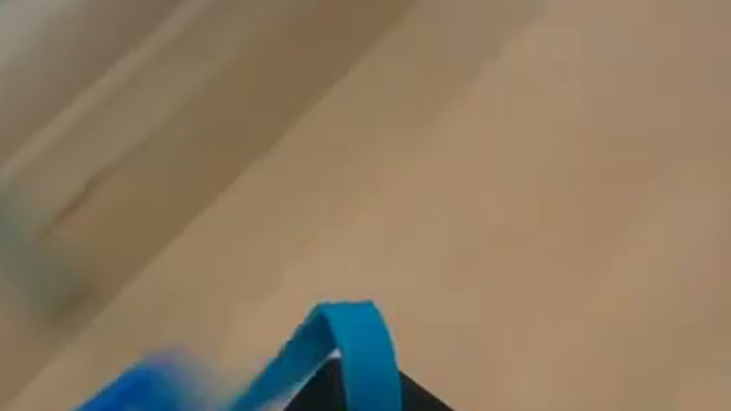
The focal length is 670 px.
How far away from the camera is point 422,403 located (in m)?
0.087

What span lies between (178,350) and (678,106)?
23.7 centimetres

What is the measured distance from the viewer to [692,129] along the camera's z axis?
305 mm

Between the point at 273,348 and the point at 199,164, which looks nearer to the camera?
the point at 273,348

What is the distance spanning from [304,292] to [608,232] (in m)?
0.125

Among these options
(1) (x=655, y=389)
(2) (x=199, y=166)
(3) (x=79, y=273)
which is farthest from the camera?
(2) (x=199, y=166)

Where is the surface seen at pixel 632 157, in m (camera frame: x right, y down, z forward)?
(0.111, -0.019, 0.299)

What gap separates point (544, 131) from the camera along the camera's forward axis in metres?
0.306

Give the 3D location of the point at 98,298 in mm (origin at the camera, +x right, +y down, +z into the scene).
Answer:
(-114, 39, 272)

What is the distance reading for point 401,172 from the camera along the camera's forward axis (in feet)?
0.976

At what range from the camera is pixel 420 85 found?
12.53 inches

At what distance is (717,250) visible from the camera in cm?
27.9

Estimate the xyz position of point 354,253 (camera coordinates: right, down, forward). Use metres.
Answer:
(-0.005, 0.020, 0.280)

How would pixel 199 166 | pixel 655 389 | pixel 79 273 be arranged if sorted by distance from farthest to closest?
pixel 199 166 > pixel 79 273 > pixel 655 389

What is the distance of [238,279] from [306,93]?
9.6 centimetres

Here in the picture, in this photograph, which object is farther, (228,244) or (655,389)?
(228,244)

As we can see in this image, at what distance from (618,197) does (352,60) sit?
133 mm

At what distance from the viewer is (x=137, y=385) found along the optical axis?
0.651ft

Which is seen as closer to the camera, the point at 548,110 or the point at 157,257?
the point at 157,257

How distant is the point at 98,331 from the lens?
0.265m

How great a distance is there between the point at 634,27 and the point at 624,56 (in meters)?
0.017

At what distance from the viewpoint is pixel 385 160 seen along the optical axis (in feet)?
0.985

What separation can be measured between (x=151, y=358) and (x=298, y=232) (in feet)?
0.264
